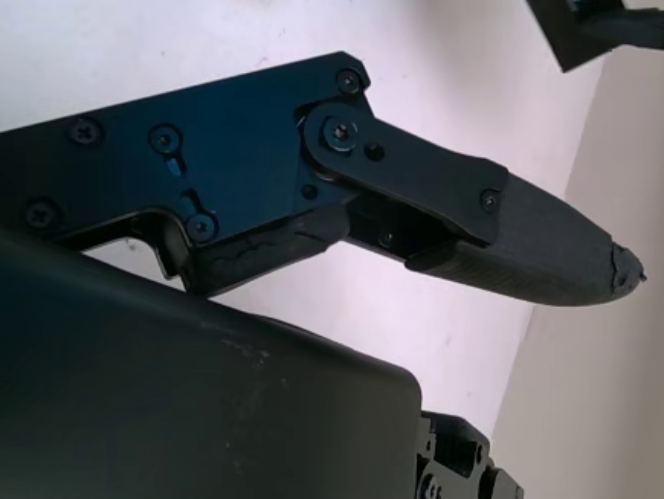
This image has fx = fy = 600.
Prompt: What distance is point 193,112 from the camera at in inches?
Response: Looks like 3.2 inches.

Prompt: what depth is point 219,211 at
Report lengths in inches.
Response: I'd say 3.2 inches.

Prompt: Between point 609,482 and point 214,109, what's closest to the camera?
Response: Should be point 214,109.

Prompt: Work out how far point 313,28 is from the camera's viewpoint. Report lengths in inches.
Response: 12.0 inches, roughly.

